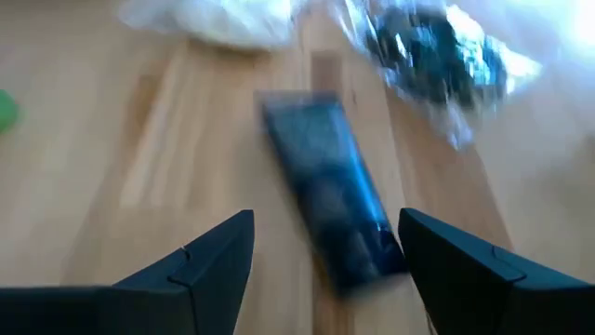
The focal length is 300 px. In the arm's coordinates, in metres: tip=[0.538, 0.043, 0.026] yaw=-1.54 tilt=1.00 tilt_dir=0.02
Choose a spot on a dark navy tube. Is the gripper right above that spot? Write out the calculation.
Dark navy tube: pixel (332, 190)
Where the gripper would land: (332, 219)
Offset right in the image ≈ 0.000 m
Offset up in the image ≈ 0.013 m
Image right, in the arm's axes = (cos(yaw), sin(yaw)) = (cos(-1.54), sin(-1.54)) = (0.031, -1.000)
Image up, in the arm's axes = (-sin(yaw), cos(yaw)) = (1.000, 0.031)
Move = offset right × image right + offset up × image up = 0.000 × (0.031, -1.000) + 0.013 × (1.000, 0.031) = (0.013, 0.000) m
New position = tip + move = (0.538, 0.043) + (0.013, 0.000) = (0.551, 0.043) m
Distance to move = √(0.013² + 0.000²) = 0.013 m
Lined up (within 0.02 m)? 0.013 < 0.02, so yes
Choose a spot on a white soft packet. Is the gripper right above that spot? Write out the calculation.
White soft packet: pixel (209, 19)
Where the gripper would land: (332, 219)
Offset right in the image ≈ -0.066 m
Offset up in the image ≈ 0.126 m
Image right, in the arm's axes = (cos(yaw), sin(yaw)) = (cos(-1.54), sin(-1.54)) = (0.031, -1.000)
Image up, in the arm's axes = (-sin(yaw), cos(yaw)) = (1.000, 0.031)
Move = offset right × image right + offset up × image up = -0.066 × (0.031, -1.000) + 0.126 × (1.000, 0.031) = (0.124, 0.070) m
New position = tip + move = (0.538, 0.043) + (0.124, 0.070) = (0.662, 0.113) m
Distance to move = √(0.124² + 0.070²) = 0.142 m
Lined up (within 0.02 m)? 0.142 ≥ 0.02, so no
